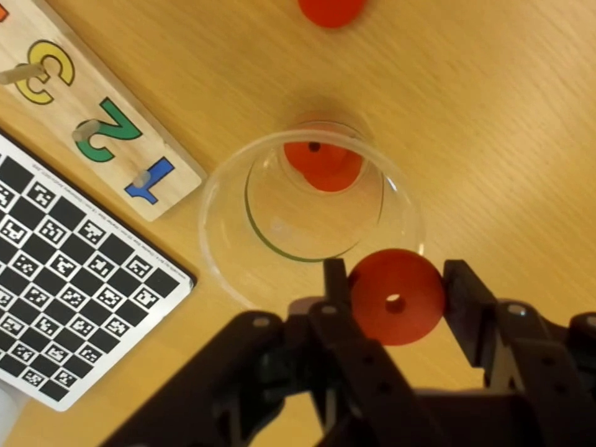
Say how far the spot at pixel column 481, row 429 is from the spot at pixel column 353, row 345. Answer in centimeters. 3.0
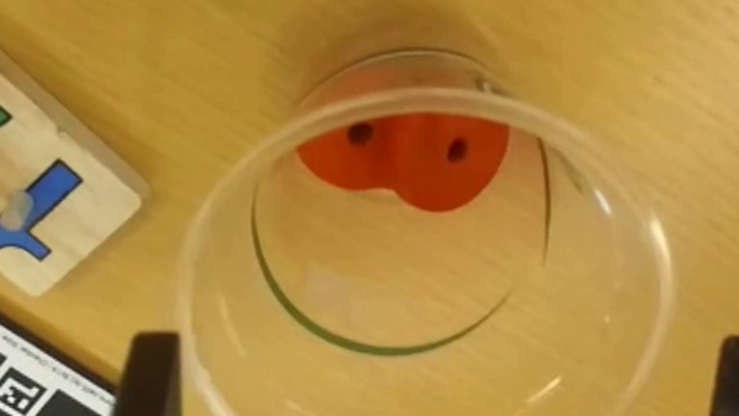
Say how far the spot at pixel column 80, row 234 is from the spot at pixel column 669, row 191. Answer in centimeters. 17.5
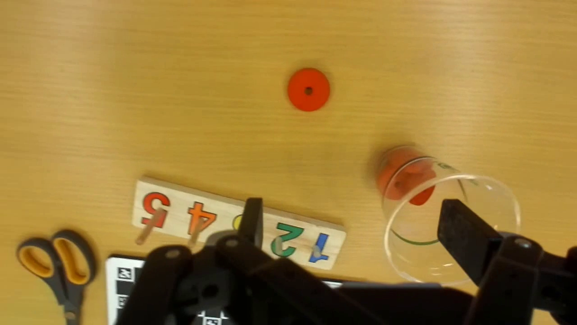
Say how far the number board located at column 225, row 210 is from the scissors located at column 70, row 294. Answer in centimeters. 21.0
